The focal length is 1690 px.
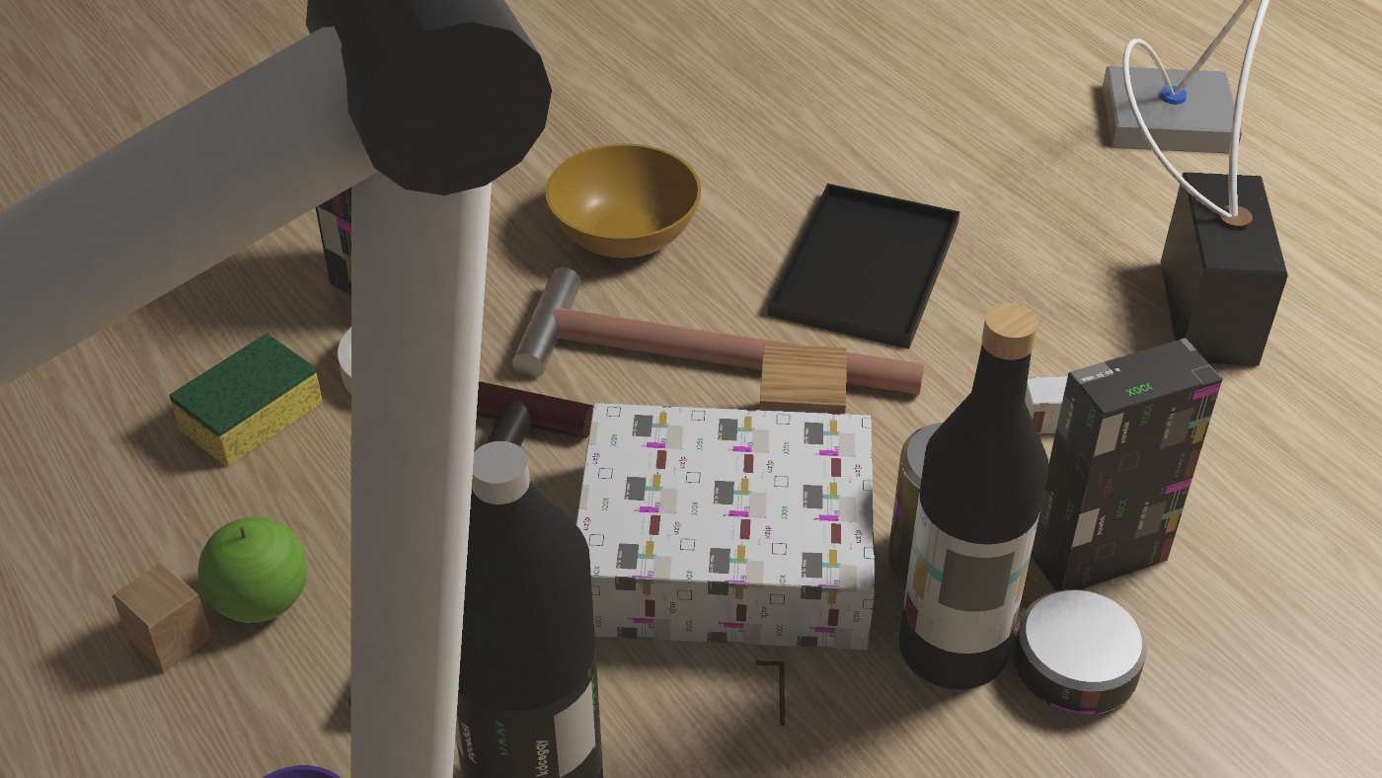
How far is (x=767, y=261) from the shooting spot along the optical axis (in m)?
1.472

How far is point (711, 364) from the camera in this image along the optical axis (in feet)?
4.517

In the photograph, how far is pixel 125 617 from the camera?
3.758 ft

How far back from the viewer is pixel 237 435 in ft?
4.210

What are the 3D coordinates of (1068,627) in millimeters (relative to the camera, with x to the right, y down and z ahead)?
(255, 161, 1140)

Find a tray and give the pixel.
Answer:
(865, 266)

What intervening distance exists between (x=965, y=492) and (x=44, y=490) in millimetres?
703

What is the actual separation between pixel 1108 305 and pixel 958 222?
0.518ft

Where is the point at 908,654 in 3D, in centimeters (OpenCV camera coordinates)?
(14.8, 18.1, 115.3)

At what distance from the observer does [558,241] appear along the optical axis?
58.70 inches

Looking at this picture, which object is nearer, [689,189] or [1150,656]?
[1150,656]

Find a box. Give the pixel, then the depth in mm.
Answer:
[729, 525], 1163 mm

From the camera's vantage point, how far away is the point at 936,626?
43.65 inches

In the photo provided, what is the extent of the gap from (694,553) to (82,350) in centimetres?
57.5

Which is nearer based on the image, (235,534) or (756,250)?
(235,534)

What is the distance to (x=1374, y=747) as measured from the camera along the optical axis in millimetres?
1112

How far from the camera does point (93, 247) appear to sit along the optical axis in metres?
0.500

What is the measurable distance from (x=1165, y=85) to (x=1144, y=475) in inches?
24.06

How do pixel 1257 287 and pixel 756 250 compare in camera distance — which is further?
pixel 756 250
